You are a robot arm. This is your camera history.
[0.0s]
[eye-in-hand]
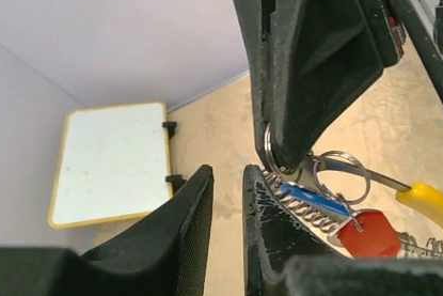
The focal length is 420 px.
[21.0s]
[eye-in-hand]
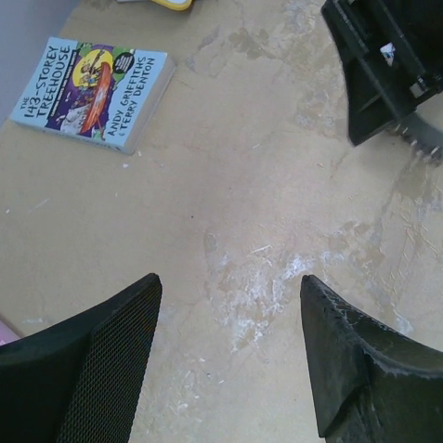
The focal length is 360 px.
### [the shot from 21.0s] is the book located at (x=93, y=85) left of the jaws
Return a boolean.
True

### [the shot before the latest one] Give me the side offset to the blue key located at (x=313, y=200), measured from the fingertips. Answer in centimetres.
3.1 cm right.

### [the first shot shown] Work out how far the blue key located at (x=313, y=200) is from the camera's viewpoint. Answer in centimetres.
Approx. 15.5 cm.

